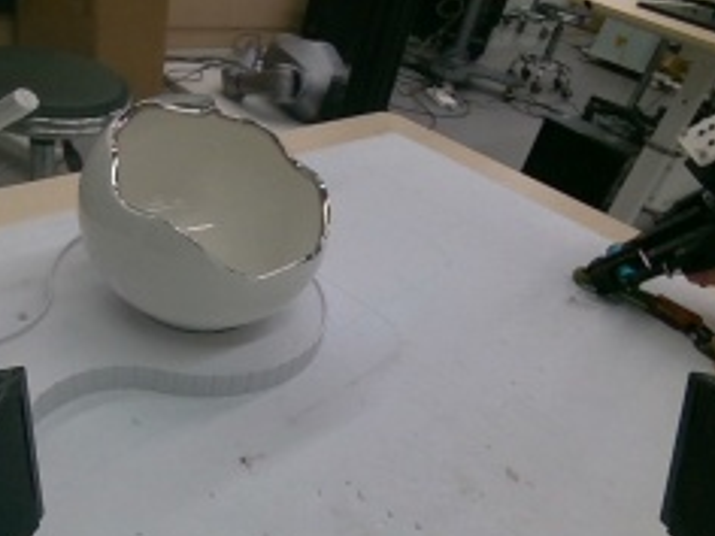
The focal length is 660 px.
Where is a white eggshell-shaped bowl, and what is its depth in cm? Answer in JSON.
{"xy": [201, 204], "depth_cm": 40.0}
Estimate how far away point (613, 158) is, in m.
2.063
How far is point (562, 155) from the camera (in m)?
2.182
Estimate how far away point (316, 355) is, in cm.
40.4
